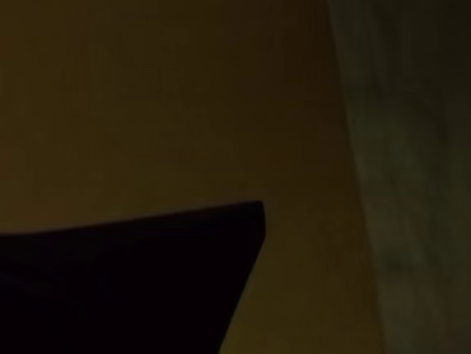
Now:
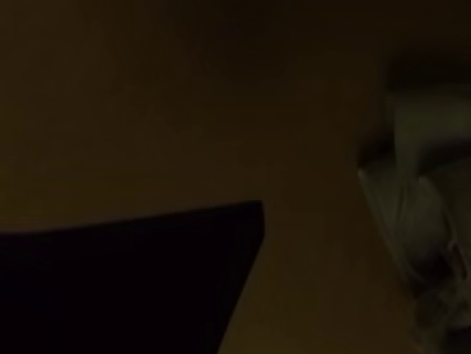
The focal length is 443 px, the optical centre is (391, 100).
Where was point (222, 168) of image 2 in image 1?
out of view
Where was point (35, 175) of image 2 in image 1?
out of view
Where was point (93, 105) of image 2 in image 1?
out of view
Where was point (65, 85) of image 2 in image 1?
out of view
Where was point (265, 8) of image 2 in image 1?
out of view
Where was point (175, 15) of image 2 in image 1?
out of view
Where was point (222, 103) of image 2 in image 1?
out of view
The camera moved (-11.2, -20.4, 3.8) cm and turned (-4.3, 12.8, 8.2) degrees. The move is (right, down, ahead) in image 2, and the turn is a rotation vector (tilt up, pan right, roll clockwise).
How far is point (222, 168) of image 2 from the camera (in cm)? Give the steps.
In image 1: out of view, so can't triangulate
Depth by eye ≈ 16.5 cm
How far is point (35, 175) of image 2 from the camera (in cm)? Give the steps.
In image 1: out of view, so can't triangulate
Depth by eye ≈ 13.9 cm
